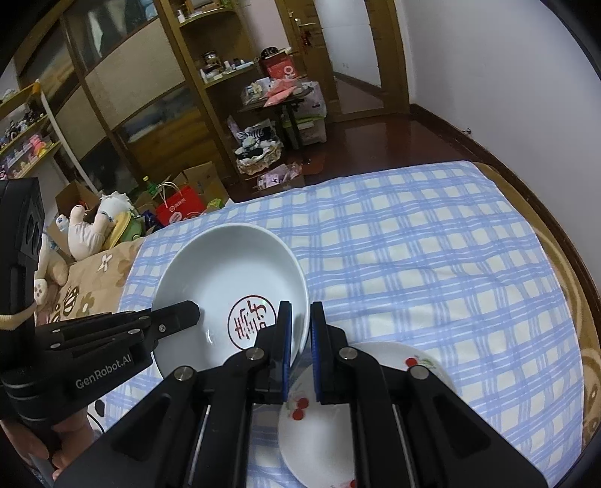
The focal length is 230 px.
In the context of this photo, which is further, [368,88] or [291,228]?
[368,88]

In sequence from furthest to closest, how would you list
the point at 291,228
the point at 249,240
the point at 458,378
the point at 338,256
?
the point at 291,228, the point at 338,256, the point at 458,378, the point at 249,240

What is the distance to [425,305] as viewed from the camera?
251 millimetres

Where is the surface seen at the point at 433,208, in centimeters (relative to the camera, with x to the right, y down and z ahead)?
(23.1, -7.1, 35.1)

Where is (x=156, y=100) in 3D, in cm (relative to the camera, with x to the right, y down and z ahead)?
(-84.0, -86.8, 95.5)

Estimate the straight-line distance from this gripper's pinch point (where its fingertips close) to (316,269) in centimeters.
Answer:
21.1

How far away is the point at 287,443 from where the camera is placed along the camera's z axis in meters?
0.181

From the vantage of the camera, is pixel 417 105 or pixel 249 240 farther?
pixel 417 105

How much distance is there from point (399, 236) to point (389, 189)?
0.380 ft

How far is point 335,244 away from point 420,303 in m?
0.167

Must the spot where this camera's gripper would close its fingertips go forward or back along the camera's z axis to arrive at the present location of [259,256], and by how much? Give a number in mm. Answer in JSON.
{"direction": "forward", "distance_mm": 26}

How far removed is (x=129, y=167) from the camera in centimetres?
122.5

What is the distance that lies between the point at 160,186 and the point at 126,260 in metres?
0.627

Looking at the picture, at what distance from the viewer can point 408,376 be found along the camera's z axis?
0.063 meters

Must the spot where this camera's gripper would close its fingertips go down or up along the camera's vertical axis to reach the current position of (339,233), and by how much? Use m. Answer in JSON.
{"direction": "up", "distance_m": 0.062}

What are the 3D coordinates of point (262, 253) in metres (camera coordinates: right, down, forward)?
(-0.024, 0.003, 0.152)

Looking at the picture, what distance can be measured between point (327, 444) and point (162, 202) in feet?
3.977

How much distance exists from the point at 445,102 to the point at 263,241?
1858 millimetres

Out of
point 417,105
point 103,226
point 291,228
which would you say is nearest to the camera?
point 291,228

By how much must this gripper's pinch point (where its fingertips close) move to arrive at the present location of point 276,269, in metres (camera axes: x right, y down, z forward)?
(-0.017, -0.023, 0.023)

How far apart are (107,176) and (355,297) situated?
207.0 cm

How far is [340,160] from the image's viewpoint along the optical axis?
137.6cm

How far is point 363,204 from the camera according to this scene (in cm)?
40.6

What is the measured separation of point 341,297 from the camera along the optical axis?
29.2 cm

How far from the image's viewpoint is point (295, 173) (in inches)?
45.35

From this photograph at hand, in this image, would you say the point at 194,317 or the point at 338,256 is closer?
the point at 194,317

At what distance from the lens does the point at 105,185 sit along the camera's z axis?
54.19 inches
